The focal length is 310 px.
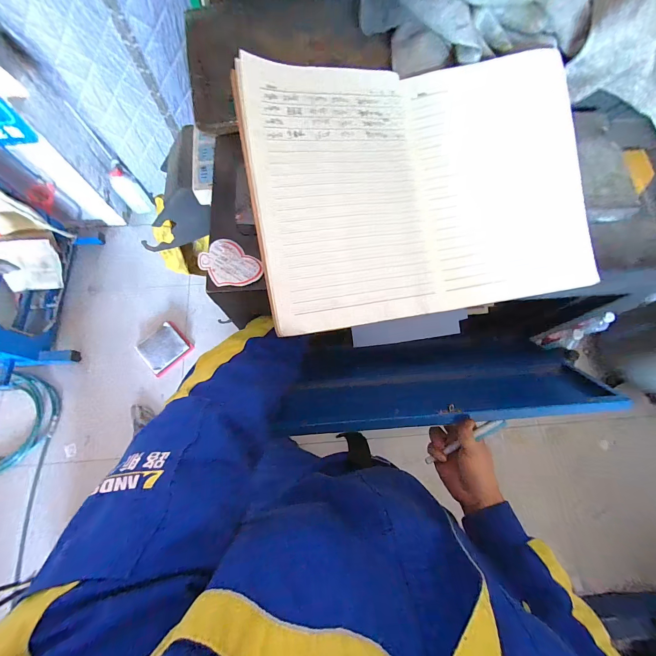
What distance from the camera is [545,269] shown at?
344mm

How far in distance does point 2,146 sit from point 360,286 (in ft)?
4.92

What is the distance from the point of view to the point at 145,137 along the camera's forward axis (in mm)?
1271

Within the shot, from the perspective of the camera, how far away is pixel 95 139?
4.273ft

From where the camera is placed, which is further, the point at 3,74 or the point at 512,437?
the point at 512,437

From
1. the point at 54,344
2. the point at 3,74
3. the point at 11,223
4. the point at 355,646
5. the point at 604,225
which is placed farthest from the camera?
the point at 54,344

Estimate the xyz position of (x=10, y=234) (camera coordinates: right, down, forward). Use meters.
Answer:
(-1.390, -0.410, 1.334)

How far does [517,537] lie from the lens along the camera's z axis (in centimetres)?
37.8

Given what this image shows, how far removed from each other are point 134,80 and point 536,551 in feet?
5.24

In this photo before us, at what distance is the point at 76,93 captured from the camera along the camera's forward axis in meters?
1.07

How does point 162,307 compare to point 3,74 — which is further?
point 162,307

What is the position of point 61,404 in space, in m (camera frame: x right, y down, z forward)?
(-1.256, 0.358, 1.436)

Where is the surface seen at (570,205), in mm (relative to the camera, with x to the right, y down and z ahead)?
(269, -136, 339)

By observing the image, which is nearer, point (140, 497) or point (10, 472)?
point (140, 497)

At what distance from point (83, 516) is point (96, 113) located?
1.52m

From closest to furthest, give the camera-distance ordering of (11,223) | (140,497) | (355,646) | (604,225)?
(355,646)
(140,497)
(604,225)
(11,223)

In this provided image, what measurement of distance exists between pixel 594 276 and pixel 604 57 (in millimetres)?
219

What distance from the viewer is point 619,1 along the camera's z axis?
0.29 metres

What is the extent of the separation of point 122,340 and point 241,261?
162.1cm

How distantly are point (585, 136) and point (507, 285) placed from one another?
0.705ft

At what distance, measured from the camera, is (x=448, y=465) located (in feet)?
1.49

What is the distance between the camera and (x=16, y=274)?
134.8 centimetres

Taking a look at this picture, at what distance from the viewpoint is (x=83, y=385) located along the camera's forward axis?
4.923 ft
